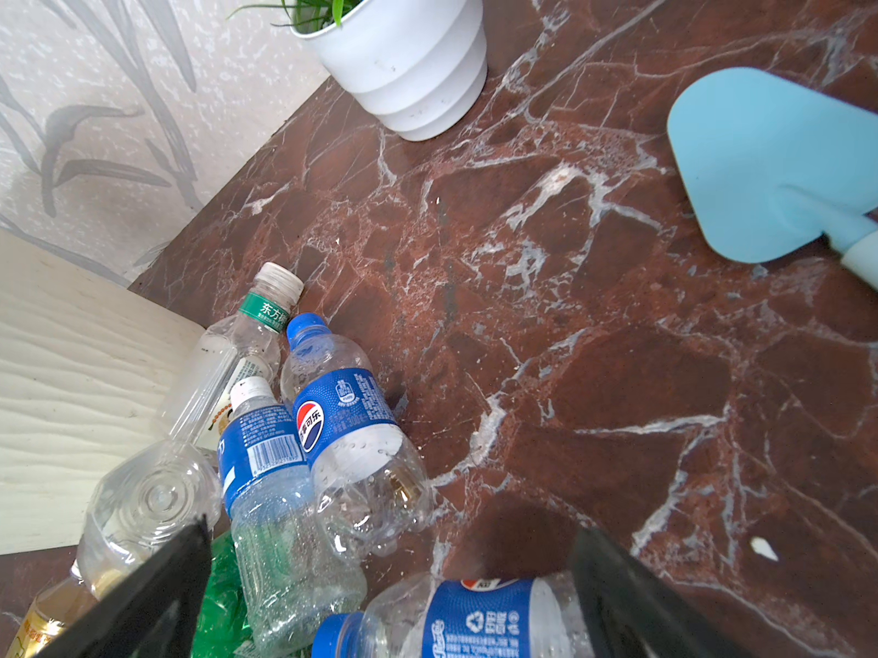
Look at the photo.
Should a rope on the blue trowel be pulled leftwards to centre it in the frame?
yes
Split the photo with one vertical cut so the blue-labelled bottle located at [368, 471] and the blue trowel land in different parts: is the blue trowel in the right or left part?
right
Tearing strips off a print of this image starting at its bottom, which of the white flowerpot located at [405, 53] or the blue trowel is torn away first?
the blue trowel
